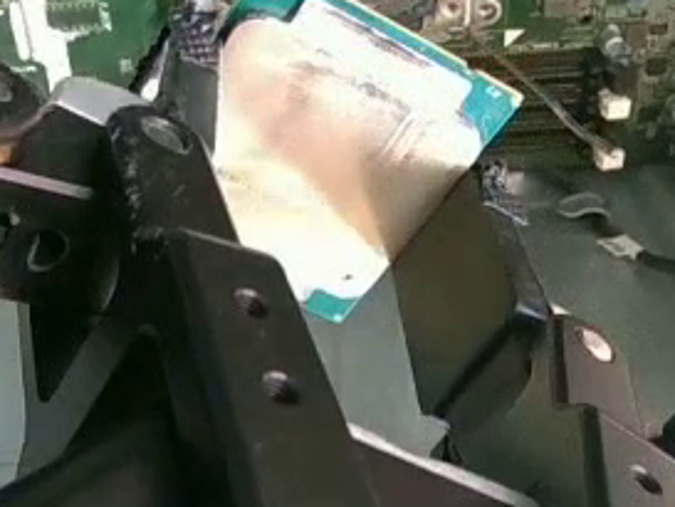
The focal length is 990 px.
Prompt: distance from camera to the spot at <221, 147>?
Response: 14.5 centimeters

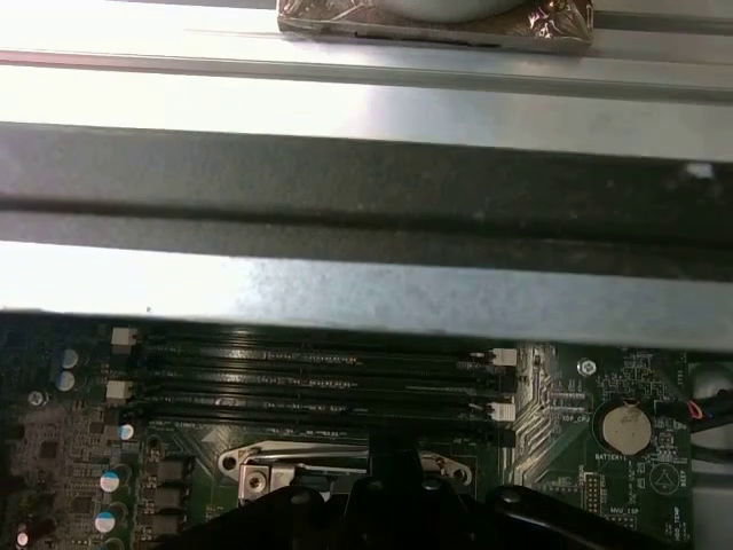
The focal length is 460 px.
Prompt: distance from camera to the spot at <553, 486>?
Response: 18.4 centimeters

